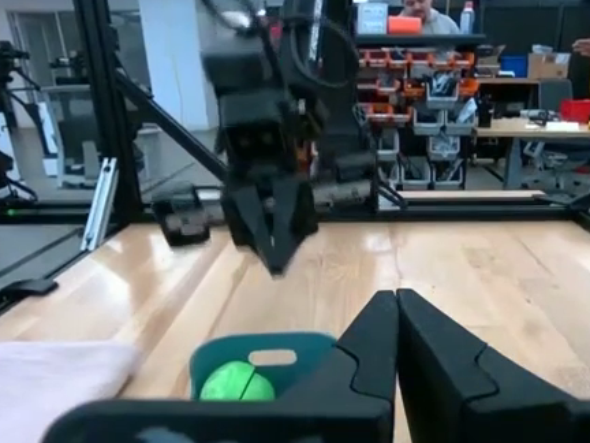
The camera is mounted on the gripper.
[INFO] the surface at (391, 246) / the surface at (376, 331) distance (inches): 21.1
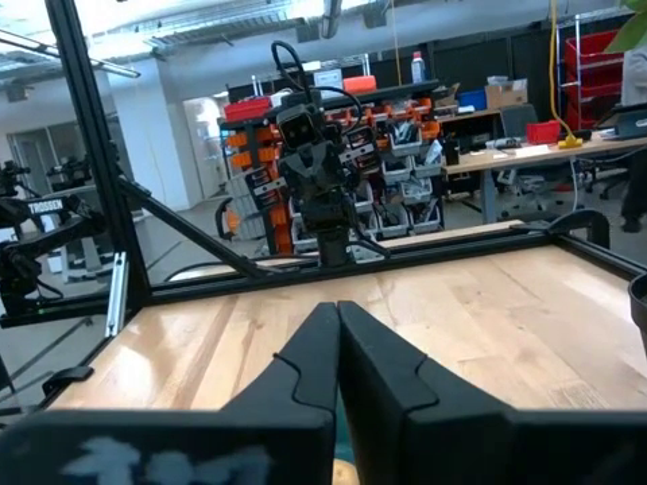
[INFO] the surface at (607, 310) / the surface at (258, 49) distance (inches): 186.0
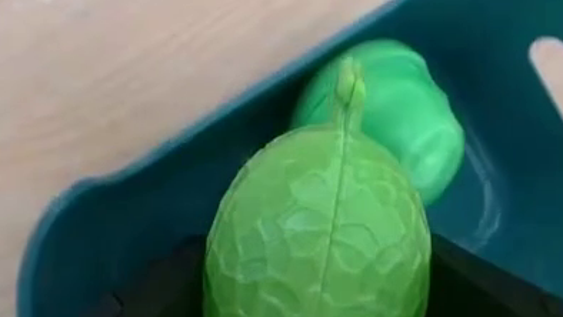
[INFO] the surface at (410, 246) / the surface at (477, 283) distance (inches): 0.5
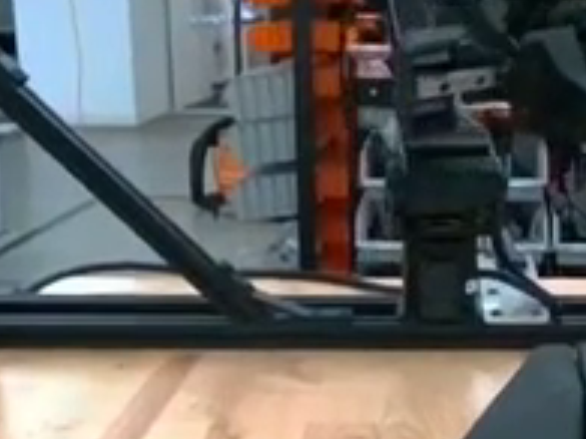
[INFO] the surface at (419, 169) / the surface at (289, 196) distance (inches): 81.5
